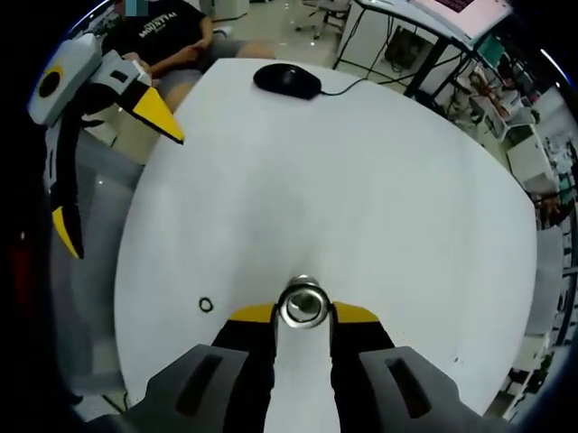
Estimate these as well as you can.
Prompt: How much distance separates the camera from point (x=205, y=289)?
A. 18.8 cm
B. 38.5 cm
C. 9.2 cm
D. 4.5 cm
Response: A

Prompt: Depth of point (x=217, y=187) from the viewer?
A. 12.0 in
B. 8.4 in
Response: B

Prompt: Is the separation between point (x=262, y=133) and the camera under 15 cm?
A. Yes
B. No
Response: B

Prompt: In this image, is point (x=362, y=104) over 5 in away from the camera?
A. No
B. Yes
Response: B

